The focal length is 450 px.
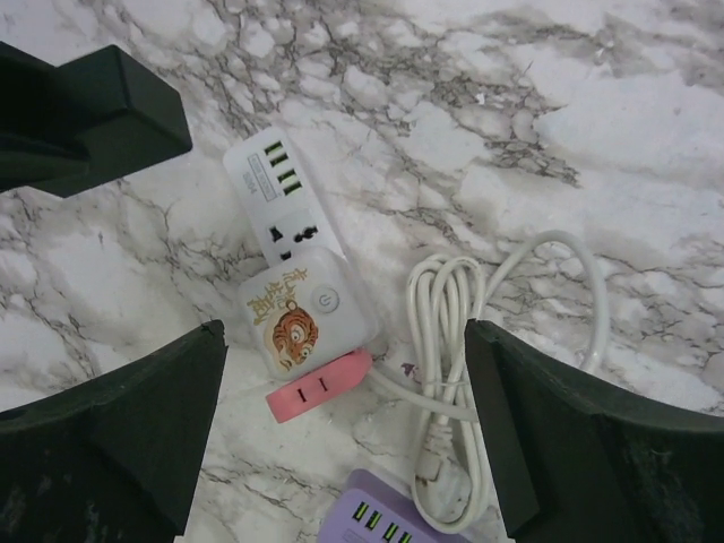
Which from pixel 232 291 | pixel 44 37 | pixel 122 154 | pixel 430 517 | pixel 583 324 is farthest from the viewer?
pixel 44 37

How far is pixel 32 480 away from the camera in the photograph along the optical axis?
6.3cm

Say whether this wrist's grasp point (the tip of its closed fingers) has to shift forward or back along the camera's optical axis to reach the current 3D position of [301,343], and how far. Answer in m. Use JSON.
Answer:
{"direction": "forward", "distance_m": 0.076}

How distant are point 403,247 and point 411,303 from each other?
0.04 meters

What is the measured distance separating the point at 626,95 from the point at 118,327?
0.40 m

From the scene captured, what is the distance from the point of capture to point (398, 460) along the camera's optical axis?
303 mm

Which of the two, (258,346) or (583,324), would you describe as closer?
(258,346)

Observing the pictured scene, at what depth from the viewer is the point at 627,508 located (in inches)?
2.46

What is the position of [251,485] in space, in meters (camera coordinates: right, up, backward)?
(-0.081, -0.151, -0.315)

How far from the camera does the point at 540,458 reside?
88mm

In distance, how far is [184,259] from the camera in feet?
1.09

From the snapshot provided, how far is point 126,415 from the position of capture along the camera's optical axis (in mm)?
88

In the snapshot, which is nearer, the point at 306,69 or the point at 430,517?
the point at 430,517

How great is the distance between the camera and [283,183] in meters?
0.30

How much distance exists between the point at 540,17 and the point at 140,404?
350mm

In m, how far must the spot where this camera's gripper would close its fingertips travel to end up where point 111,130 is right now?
0.13

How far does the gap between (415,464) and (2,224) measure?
370 mm

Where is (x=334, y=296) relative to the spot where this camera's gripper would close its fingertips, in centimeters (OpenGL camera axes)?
(-1.0, 0.8, -7.4)

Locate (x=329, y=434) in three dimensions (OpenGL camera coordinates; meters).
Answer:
(-0.025, -0.112, -0.310)

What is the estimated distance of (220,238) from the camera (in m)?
0.33

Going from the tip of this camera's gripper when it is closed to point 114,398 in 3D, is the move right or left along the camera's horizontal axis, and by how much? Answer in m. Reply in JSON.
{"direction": "left", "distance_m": 0.043}

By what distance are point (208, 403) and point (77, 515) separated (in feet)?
0.20

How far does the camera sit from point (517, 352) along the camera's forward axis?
11.0 cm

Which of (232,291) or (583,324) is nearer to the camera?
(583,324)

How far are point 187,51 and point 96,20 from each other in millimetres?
86

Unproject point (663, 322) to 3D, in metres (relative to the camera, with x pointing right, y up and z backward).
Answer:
(0.196, -0.032, -0.289)

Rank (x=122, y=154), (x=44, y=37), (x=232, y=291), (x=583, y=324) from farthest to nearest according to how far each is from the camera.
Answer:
1. (x=44, y=37)
2. (x=232, y=291)
3. (x=583, y=324)
4. (x=122, y=154)
